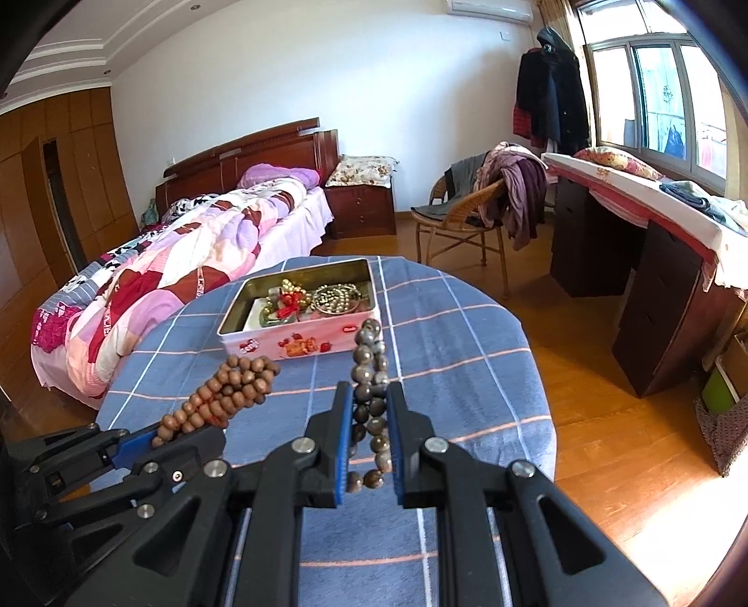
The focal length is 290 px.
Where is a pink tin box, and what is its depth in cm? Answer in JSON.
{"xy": [328, 334], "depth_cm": 31.5}
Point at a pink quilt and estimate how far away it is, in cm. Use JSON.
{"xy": [211, 245], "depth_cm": 91.6}
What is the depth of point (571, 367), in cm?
95.2
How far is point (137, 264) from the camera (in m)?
0.826
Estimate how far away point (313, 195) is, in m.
1.910
